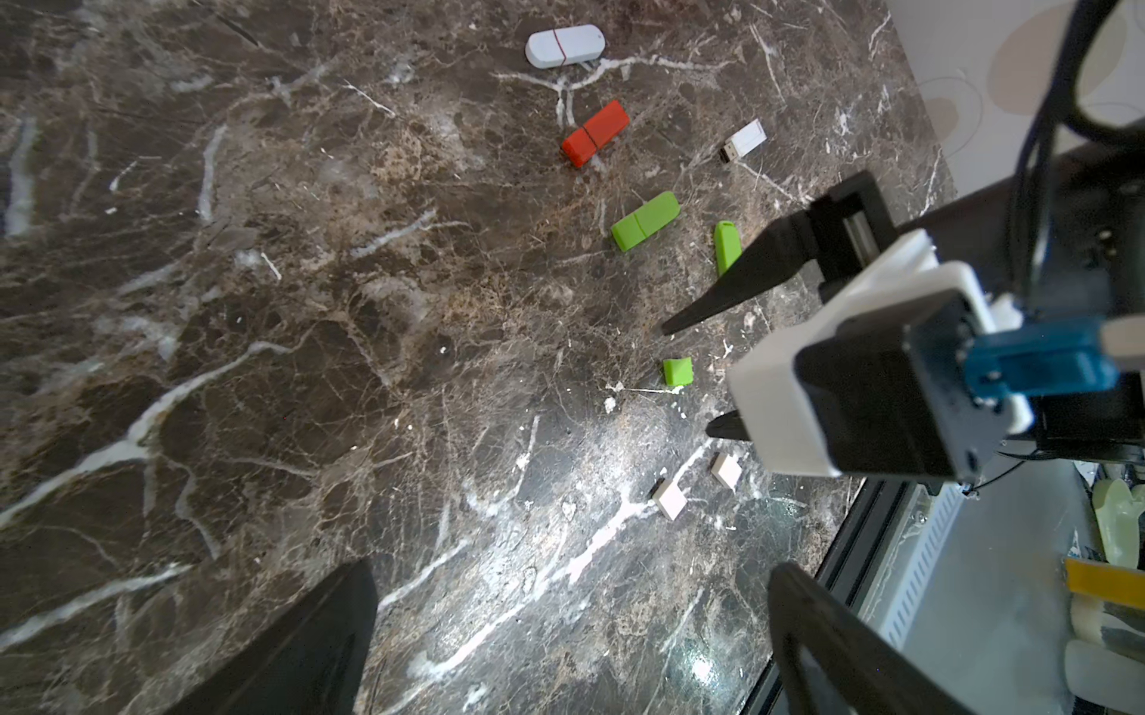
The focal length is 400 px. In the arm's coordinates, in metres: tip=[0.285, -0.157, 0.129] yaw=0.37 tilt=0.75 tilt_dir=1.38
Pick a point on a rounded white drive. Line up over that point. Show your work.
Rounded white drive: at (564, 46)
Where the gripper would land: (460, 499)
Offset right in the image ~ 0.053 m
Offset up in the image ~ 0.254 m
Image right, in the arm's axes = (cos(yaw), sin(yaw)) = (cos(0.37), sin(0.37)) = (0.932, 0.362)
Image up, in the arm's axes = (-sin(yaw), cos(yaw)) = (-0.362, 0.932)
Move = offset right * image right + offset up * image up = 0.053 * (0.932, 0.362) + 0.254 * (-0.362, 0.932) = (-0.043, 0.256) m
Goal = tip + move = (0.285, -0.157) + (-0.043, 0.256) = (0.242, 0.099) m
Length of the move = sqrt((-0.043)**2 + 0.256**2) = 0.260 m
Lined up before moving (within 0.02 m)? 0.260 >= 0.02, so no
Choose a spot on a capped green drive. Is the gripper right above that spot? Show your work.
Capped green drive: at (644, 220)
Where the gripper would land: (460, 499)
Offset right in the image ~ 0.113 m
Offset up in the image ~ 0.159 m
Image right, in the arm's axes = (cos(yaw), sin(yaw)) = (cos(0.37), sin(0.37)) = (0.932, 0.362)
Image up, in the arm's axes = (-sin(yaw), cos(yaw)) = (-0.362, 0.932)
Move = offset right * image right + offset up * image up = 0.113 * (0.932, 0.362) + 0.159 * (-0.362, 0.932) = (0.048, 0.189) m
Goal = tip + move = (0.285, -0.157) + (0.048, 0.189) = (0.333, 0.032) m
Length of the move = sqrt(0.048**2 + 0.189**2) = 0.195 m
Lined up (within 0.02 m)? 0.195 >= 0.02, so no
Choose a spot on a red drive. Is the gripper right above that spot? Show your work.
Red drive: at (593, 132)
Where the gripper would land: (460, 499)
Offset right in the image ~ 0.074 m
Offset up in the image ~ 0.206 m
Image right, in the arm's axes = (cos(yaw), sin(yaw)) = (cos(0.37), sin(0.37)) = (0.932, 0.362)
Image up, in the arm's axes = (-sin(yaw), cos(yaw)) = (-0.362, 0.932)
Move = offset right * image right + offset up * image up = 0.074 * (0.932, 0.362) + 0.206 * (-0.362, 0.932) = (-0.006, 0.219) m
Goal = tip + move = (0.285, -0.157) + (-0.006, 0.219) = (0.279, 0.062) m
Length of the move = sqrt((-0.006)**2 + 0.219**2) = 0.219 m
Lined up (within 0.02 m)? 0.219 >= 0.02, so no
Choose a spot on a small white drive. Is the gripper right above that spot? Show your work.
Small white drive: at (746, 140)
Where the gripper would land: (460, 499)
Offset right in the image ~ 0.221 m
Offset up in the image ~ 0.248 m
Image right, in the arm's axes = (cos(yaw), sin(yaw)) = (cos(0.37), sin(0.37)) = (0.932, 0.362)
Image up, in the arm's axes = (-sin(yaw), cos(yaw)) = (-0.362, 0.932)
Move = offset right * image right + offset up * image up = 0.221 * (0.932, 0.362) + 0.248 * (-0.362, 0.932) = (0.116, 0.311) m
Goal = tip + move = (0.285, -0.157) + (0.116, 0.311) = (0.401, 0.154) m
Length of the move = sqrt(0.116**2 + 0.311**2) = 0.332 m
Lined up (within 0.02 m)? 0.332 >= 0.02, so no
